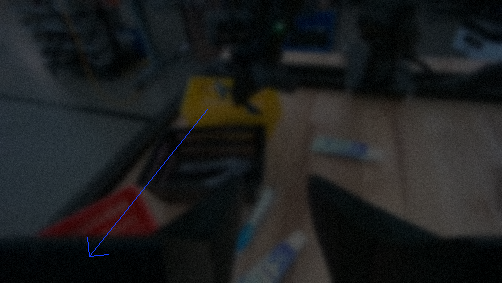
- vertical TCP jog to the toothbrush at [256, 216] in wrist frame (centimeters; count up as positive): -13.1
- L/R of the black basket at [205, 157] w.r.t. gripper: left
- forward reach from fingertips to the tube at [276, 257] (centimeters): 10.7
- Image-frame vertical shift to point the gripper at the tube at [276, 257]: down
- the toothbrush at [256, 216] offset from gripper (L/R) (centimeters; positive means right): -0.6
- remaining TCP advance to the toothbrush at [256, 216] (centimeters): 16.1
